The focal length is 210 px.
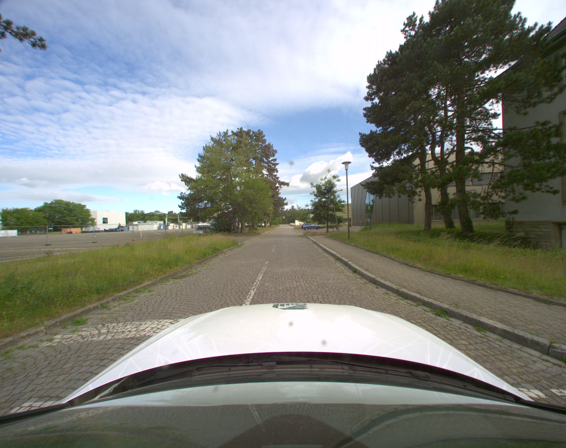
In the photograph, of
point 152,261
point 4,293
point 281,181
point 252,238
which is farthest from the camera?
point 281,181

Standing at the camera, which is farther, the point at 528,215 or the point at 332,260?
the point at 528,215

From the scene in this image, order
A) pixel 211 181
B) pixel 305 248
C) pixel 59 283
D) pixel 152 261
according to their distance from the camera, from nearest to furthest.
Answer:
1. pixel 59 283
2. pixel 152 261
3. pixel 305 248
4. pixel 211 181

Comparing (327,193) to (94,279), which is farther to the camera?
(327,193)

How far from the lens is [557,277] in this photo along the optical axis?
4087 mm

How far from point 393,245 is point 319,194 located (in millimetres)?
17042

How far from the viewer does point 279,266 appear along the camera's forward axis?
750 centimetres

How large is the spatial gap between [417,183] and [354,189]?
1618 inches

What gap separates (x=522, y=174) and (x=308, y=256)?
11.2 metres

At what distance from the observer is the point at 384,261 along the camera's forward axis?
7473 mm

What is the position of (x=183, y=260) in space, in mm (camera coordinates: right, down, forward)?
(-4215, 1506, 8605)

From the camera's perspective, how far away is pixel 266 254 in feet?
35.3

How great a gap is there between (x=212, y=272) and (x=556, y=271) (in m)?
8.90

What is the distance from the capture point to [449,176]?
12108mm

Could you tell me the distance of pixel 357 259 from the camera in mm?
7990

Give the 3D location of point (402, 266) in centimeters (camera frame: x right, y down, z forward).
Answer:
(365, 136, 667)

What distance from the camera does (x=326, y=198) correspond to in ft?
86.2

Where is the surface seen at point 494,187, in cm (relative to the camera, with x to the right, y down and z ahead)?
(1095, -183, 1119)

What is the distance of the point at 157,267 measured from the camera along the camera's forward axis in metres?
7.14

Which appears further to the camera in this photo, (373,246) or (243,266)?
(373,246)

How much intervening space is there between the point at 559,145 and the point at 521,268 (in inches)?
459

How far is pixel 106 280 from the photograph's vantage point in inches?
214

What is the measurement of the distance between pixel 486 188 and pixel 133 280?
1806 cm
